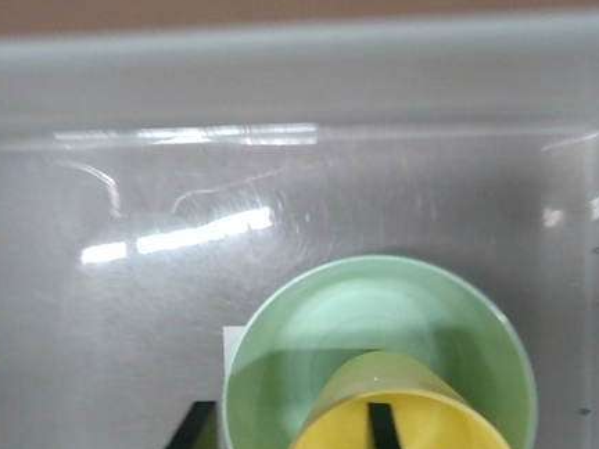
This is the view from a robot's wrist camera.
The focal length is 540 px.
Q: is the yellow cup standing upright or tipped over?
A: it's tipped over on its side.
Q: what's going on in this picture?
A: a yellow cup is lying in a light green bowl on a shiny grey surface, with dark gripper tips at the bottom edge.
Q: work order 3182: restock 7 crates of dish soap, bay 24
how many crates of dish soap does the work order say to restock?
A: it says to restock 7 crates.
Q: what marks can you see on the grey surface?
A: fine scratches and scuffs
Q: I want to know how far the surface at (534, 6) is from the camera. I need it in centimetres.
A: About 23.7 centimeters
